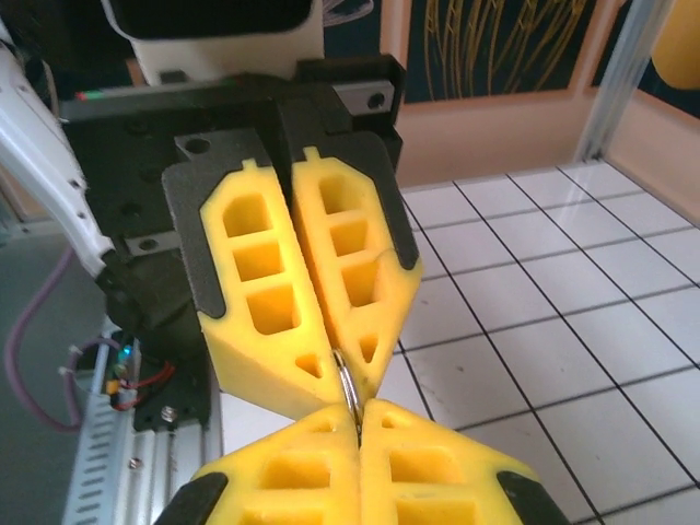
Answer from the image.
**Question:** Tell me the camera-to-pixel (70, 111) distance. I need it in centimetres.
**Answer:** 10.1

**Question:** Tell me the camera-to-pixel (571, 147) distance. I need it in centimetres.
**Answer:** 84.3

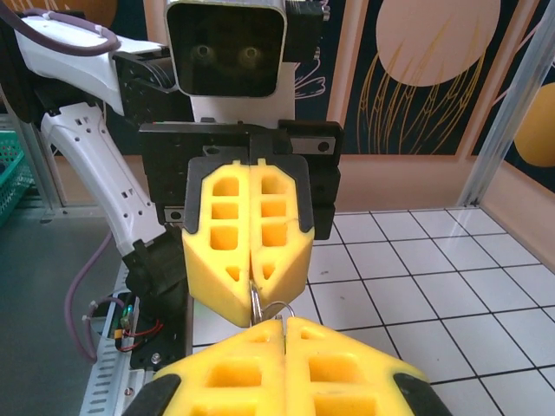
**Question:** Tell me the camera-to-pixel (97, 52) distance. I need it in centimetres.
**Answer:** 29.5

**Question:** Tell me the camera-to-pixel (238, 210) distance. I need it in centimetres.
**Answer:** 13.6

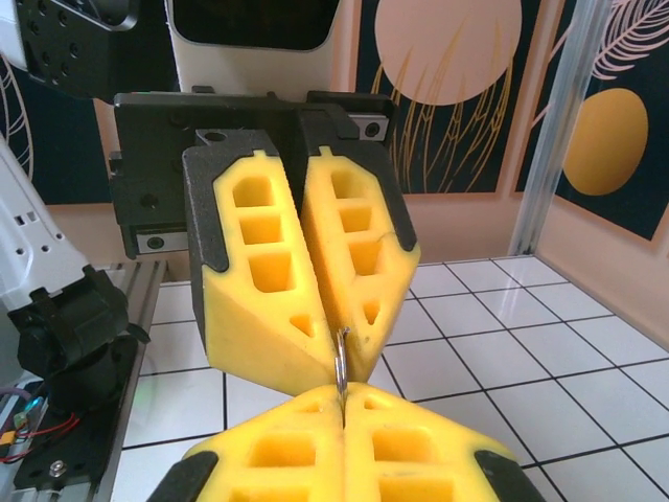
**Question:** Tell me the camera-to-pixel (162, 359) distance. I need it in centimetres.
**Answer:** 51.2

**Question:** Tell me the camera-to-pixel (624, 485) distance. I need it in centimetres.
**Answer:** 39.2

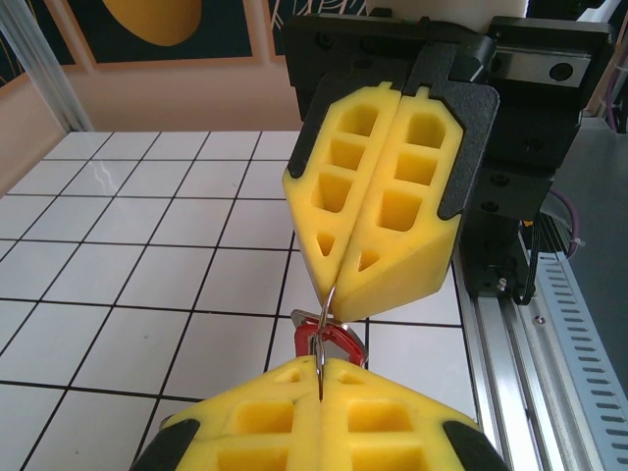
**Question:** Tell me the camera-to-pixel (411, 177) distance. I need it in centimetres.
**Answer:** 11.0

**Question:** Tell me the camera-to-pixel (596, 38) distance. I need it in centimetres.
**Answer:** 11.1

